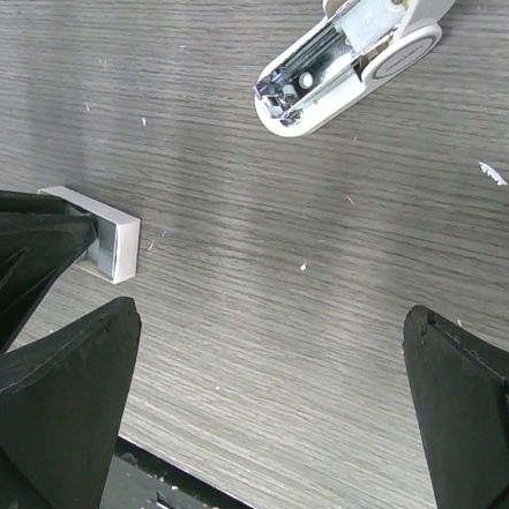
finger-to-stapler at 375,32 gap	88 millimetres
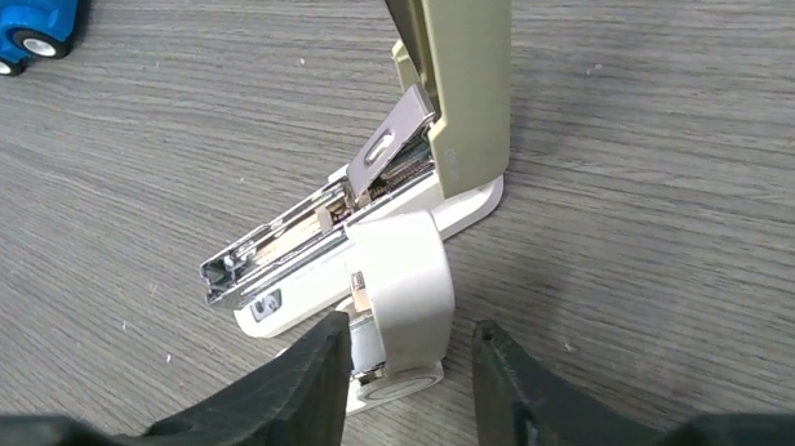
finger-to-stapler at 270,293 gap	59 millimetres
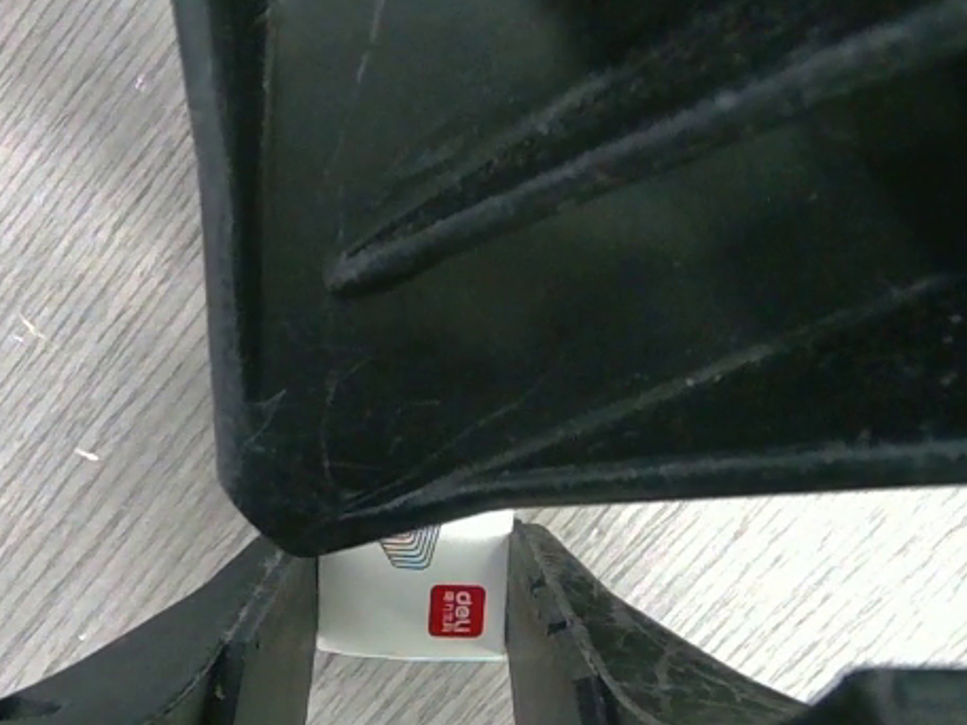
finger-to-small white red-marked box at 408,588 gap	11 millimetres
